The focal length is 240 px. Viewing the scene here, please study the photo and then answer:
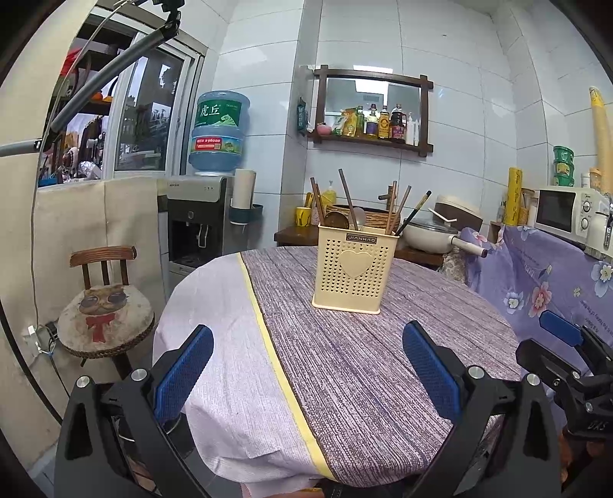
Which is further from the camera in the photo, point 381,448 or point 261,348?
point 261,348

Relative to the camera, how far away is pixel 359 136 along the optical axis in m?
1.216

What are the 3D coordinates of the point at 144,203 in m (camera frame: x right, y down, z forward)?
(-0.709, -0.232, 0.824)

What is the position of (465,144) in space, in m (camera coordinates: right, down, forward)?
(1.006, -0.720, 1.119)

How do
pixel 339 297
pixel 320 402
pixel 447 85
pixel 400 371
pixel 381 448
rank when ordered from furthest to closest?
pixel 447 85, pixel 339 297, pixel 400 371, pixel 320 402, pixel 381 448

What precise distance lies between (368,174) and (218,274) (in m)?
1.131

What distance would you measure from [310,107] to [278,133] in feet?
1.508

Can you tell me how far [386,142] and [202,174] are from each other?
3.280 feet

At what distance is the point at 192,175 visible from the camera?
98.2cm

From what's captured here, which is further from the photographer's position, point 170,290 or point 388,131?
point 388,131

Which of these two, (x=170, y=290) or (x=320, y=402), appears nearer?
(x=320, y=402)

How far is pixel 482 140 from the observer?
1.072m

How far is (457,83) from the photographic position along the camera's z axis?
0.994 meters

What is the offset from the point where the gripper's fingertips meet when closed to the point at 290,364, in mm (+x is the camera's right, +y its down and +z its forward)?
(-21, 103, 148)

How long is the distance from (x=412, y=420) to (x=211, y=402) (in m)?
0.218

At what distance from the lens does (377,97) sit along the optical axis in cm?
118.3

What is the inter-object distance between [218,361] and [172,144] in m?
1.103

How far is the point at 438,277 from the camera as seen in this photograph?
2.182 feet

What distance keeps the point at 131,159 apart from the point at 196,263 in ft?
1.929

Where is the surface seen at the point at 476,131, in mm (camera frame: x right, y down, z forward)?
(1099, -820, 1066)

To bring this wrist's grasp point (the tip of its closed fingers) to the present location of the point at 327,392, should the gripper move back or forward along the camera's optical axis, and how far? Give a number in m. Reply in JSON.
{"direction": "forward", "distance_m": 0.107}

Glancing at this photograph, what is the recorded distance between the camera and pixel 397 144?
1173mm

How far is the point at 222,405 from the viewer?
0.651 feet

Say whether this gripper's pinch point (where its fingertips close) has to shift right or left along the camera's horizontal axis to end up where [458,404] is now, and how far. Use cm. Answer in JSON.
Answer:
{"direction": "right", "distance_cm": 5.0}

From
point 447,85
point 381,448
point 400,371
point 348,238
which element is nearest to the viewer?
point 381,448

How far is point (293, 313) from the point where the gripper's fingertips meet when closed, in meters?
0.284

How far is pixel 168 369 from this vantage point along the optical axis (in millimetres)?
69
